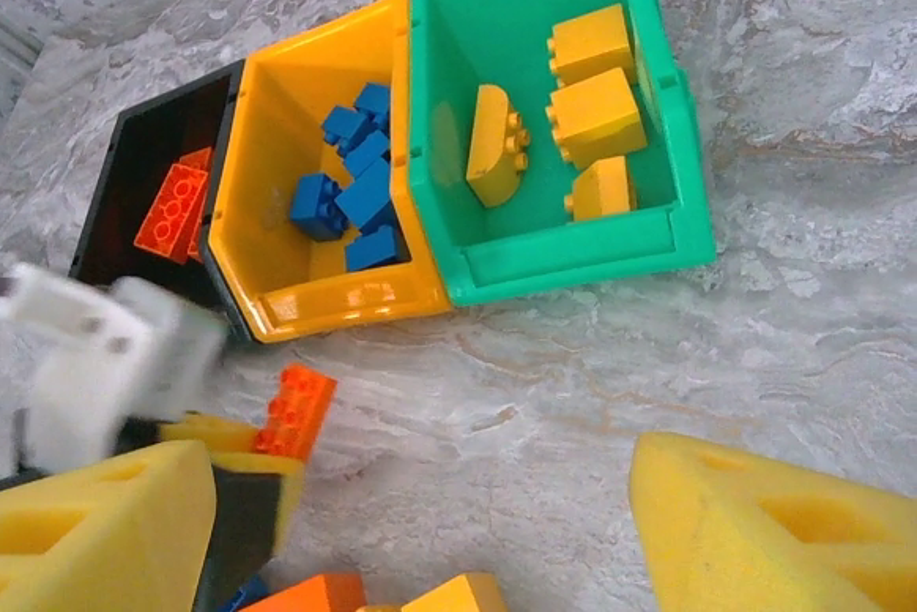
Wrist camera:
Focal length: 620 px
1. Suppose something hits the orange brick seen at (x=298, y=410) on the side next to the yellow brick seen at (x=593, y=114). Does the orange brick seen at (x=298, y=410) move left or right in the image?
left
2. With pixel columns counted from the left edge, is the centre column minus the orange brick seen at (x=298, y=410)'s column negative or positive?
positive
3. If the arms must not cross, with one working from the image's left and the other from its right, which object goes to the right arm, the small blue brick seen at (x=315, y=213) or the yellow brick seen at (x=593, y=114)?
the yellow brick
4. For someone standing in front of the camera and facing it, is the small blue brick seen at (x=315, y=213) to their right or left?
right
